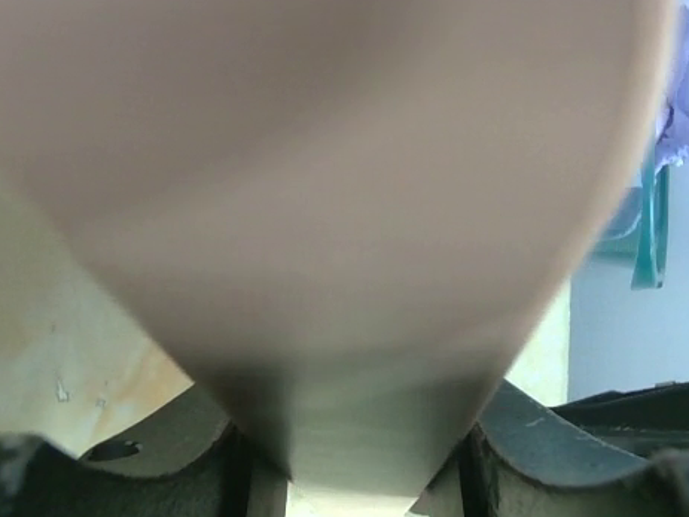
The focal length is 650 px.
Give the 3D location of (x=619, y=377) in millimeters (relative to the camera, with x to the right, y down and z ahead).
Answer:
(306, 132, 711)

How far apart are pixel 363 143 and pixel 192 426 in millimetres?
47

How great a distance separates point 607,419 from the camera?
19.9 centimetres

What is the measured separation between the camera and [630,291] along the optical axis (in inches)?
27.83

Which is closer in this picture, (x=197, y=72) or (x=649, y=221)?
(x=197, y=72)

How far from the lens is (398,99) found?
49 mm

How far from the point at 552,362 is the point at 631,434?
413 millimetres

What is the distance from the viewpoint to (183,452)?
72 mm

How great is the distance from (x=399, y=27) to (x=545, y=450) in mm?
50

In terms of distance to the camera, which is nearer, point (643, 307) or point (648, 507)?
point (648, 507)

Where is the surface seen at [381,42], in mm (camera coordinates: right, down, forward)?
(3, -16, 46)

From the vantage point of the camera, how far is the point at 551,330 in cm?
58.4

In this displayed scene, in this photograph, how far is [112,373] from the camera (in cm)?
15.4

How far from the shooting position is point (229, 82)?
0.049m

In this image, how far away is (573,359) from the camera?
73.4 centimetres

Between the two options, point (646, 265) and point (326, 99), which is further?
point (646, 265)

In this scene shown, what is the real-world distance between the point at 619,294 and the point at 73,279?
678 mm
